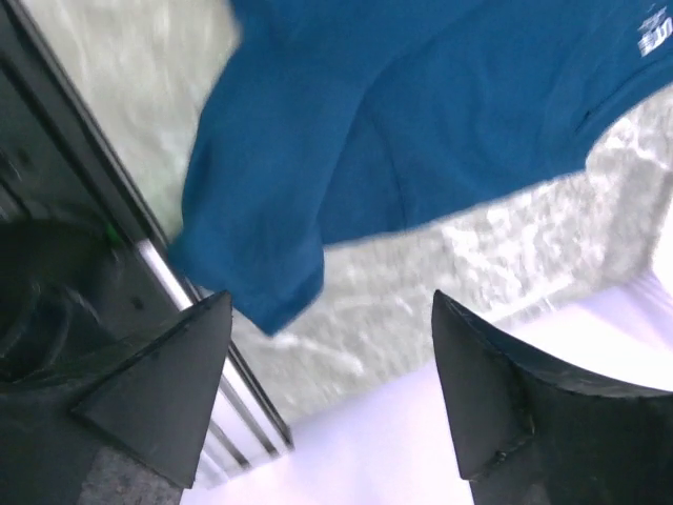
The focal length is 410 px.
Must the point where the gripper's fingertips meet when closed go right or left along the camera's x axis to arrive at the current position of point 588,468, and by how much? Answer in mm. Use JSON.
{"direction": "right", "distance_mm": 39}

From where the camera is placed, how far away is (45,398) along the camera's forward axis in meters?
0.058

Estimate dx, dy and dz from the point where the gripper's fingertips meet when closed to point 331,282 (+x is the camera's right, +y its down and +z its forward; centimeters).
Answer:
(-0.4, 0.5, 15.4)

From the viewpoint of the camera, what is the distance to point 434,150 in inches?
10.04

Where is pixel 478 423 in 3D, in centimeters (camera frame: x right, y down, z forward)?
(3.1, 4.0, 9.5)

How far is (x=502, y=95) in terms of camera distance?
24.6 cm

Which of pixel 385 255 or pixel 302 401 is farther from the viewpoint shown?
pixel 302 401

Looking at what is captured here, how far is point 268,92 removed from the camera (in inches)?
8.01

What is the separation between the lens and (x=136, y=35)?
0.599ft

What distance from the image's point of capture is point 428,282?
332 mm

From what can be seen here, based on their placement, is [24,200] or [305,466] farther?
[305,466]

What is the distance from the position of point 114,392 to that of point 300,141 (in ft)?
0.535

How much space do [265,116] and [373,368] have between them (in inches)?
10.16

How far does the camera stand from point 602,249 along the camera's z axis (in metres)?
0.370

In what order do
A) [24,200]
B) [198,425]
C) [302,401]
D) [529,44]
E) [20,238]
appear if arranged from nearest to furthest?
1. [198,425]
2. [20,238]
3. [24,200]
4. [529,44]
5. [302,401]

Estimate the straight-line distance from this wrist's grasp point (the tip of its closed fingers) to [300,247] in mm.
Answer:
101

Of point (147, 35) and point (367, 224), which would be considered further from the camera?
point (367, 224)

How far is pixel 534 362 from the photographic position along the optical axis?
0.273 feet

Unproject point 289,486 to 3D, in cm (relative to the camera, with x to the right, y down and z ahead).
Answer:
(-5.3, 22.7, 39.4)

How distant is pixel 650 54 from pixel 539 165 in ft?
0.302

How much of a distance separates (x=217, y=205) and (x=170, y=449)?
145 mm

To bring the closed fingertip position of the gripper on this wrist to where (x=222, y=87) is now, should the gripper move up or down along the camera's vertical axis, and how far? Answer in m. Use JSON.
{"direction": "up", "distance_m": 0.098}

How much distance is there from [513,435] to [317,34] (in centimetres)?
18.8

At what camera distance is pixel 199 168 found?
219 millimetres

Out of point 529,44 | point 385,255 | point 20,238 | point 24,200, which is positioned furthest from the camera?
point 385,255

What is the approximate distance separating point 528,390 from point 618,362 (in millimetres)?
413

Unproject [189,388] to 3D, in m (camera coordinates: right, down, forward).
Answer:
(-0.041, 0.036, 0.109)
